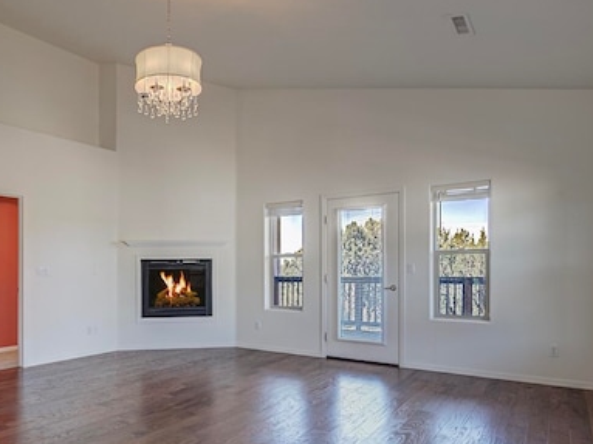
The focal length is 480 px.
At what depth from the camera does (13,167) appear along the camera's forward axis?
5234 mm

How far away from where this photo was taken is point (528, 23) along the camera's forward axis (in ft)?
13.2

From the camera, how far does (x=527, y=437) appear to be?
3.61 metres

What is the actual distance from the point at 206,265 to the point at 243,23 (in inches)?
131

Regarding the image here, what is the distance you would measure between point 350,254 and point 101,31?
3.97 m

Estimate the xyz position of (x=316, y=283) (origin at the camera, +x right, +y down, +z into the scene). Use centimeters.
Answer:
(24, 82, 644)

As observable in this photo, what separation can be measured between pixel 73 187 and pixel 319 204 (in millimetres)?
3184

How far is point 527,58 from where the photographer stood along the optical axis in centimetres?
465

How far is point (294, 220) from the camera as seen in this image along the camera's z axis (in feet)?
22.2

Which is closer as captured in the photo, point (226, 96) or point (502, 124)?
point (502, 124)

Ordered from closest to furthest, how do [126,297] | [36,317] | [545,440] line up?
[545,440]
[36,317]
[126,297]

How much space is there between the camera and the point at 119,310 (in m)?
6.36

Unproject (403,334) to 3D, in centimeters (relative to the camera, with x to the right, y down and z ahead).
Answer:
(123, 134, 586)

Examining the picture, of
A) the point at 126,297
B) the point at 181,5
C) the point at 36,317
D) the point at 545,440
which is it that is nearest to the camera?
the point at 545,440

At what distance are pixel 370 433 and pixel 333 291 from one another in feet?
9.61

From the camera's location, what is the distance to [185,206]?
265 inches

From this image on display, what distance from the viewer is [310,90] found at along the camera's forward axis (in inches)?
260

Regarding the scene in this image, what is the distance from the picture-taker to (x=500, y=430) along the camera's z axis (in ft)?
12.2

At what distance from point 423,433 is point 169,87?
10.5 ft

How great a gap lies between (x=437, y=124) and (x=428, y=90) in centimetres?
41

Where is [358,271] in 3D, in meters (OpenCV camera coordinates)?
(0.75, 0.64, 6.25)

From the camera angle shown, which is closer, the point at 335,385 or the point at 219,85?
the point at 335,385
